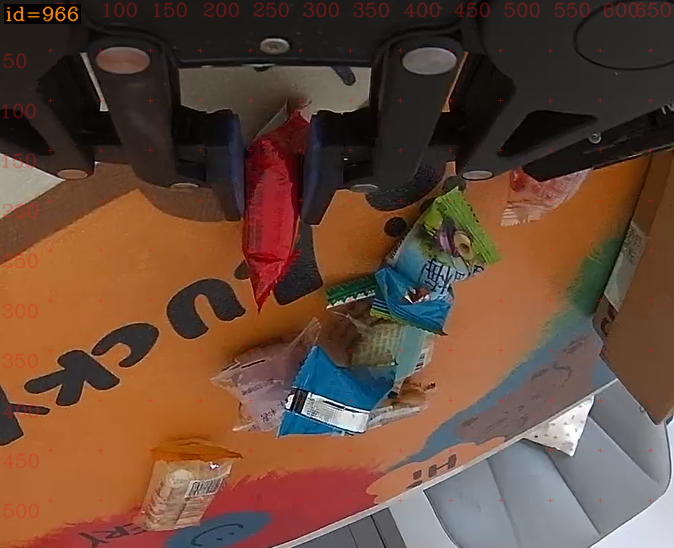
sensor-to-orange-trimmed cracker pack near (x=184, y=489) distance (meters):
0.26
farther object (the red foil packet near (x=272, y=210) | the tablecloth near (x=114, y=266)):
tablecloth
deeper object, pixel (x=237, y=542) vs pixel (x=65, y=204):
pixel (x=237, y=542)
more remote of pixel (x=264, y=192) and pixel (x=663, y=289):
pixel (x=663, y=289)
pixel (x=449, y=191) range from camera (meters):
0.21
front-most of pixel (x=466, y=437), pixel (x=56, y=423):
pixel (x=56, y=423)
